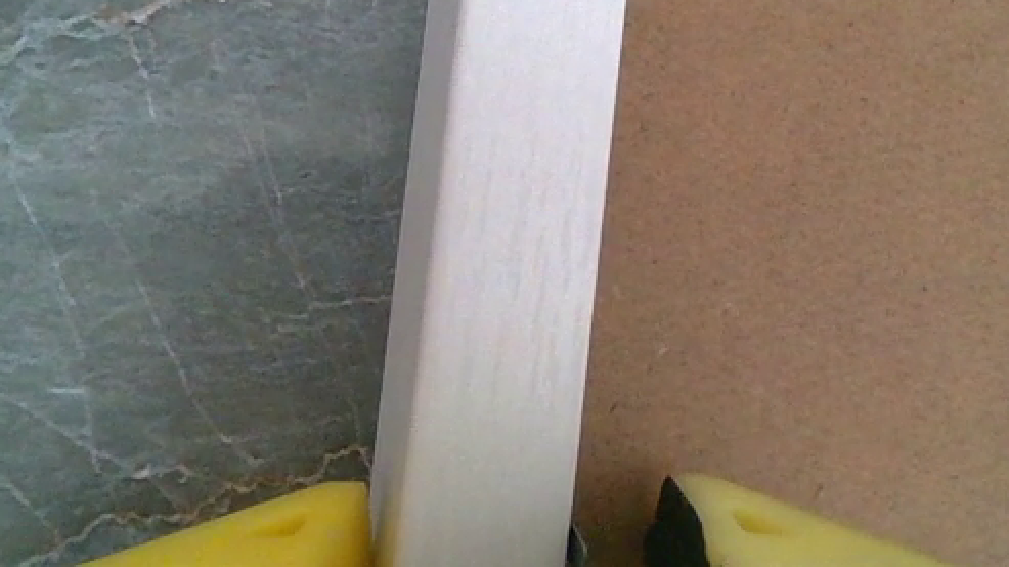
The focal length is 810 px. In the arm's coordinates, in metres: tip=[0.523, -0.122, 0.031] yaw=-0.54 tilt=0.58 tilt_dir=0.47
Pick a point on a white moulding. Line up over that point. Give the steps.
White moulding: pixel (479, 410)
Spot straight below the gripper: (524, 527)
Offset right in the picture ≈ -0.008 m
Offset up in the picture ≈ 0.015 m
Picture right, in the arm's axes = (cos(yaw), sin(yaw)) = (cos(-0.54), sin(-0.54)) = (0.858, -0.514)
Picture up, in the arm's axes = (-sin(yaw), cos(yaw)) = (0.514, 0.858)
Move = offset right × picture right + offset up × picture up = -0.008 × (0.858, -0.514) + 0.015 × (0.514, 0.858) = (0.001, 0.017) m
Target = tip + move = (0.523, -0.122) + (0.001, 0.017) = (0.524, -0.105) m
Distance to move = √(0.001² + 0.017²) = 0.017 m
Lined up before moving (within 0.02 m)? 0.017 < 0.02, so yes
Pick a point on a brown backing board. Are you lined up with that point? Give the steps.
Brown backing board: pixel (889, 293)
Spot straight below the gripper: (524, 527)
Offset right in the picture ≈ 0.059 m
Offset up in the picture ≈ 0.025 m
Picture right, in the arm's axes = (cos(yaw), sin(yaw)) = (cos(-0.54), sin(-0.54)) = (0.858, -0.514)
Picture up, in the arm's axes = (-sin(yaw), cos(yaw)) = (0.514, 0.858)
Move = offset right × picture right + offset up × picture up = 0.059 × (0.858, -0.514) + 0.025 × (0.514, 0.858) = (0.063, -0.009) m
Target = tip + move = (0.523, -0.122) + (0.063, -0.009) = (0.586, -0.131) m
Distance to move = √(0.063² + (-0.009)²) = 0.064 m
Lined up (within 0.02 m)? 0.064 ≥ 0.02, so no
